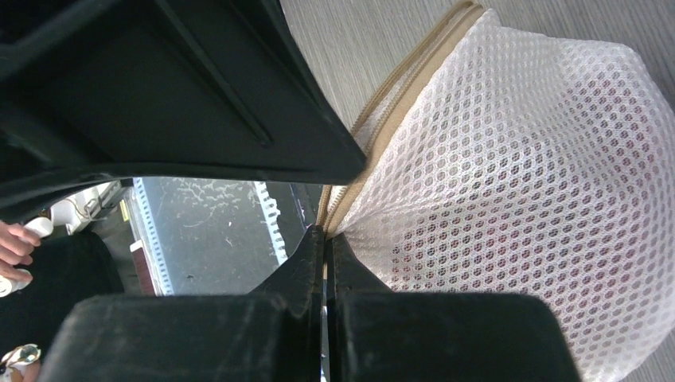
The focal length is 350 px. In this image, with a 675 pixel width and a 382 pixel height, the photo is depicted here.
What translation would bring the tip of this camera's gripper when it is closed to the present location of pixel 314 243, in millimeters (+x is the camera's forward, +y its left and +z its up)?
(-27, 4, 1)

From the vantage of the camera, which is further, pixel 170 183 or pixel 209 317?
pixel 170 183

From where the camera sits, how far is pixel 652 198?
0.132 meters

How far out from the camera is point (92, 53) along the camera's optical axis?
0.076 m

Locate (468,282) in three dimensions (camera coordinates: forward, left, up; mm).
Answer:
(128, -51, -33)

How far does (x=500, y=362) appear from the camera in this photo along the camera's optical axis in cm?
3.1

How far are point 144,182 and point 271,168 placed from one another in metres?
0.665

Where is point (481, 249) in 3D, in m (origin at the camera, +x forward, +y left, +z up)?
(0.126, -0.054, -0.020)

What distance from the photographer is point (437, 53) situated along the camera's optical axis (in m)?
0.119

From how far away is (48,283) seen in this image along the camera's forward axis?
30.99 inches

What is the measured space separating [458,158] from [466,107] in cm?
1.9

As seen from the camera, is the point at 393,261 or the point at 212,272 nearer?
the point at 393,261

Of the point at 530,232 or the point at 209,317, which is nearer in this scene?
the point at 209,317

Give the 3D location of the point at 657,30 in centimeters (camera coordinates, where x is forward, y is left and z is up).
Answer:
(19.8, -18.8, 9.5)

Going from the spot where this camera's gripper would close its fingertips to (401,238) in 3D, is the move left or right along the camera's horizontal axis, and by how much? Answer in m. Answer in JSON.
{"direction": "right", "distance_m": 0.028}

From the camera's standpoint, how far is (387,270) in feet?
0.429

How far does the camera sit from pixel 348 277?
0.299 feet

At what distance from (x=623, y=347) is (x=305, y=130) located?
0.490 ft

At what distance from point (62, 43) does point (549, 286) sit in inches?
6.36

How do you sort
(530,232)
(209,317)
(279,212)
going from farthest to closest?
(279,212) > (530,232) > (209,317)

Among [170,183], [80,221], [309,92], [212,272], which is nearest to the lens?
[309,92]

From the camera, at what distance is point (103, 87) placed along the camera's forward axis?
3.11 inches

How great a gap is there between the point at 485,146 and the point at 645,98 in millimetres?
88

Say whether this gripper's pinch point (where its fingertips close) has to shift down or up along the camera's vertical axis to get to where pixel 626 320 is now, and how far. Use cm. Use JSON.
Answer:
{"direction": "down", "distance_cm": 3.1}

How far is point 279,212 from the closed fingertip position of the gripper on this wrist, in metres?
0.285

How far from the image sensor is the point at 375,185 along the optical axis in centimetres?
12.1
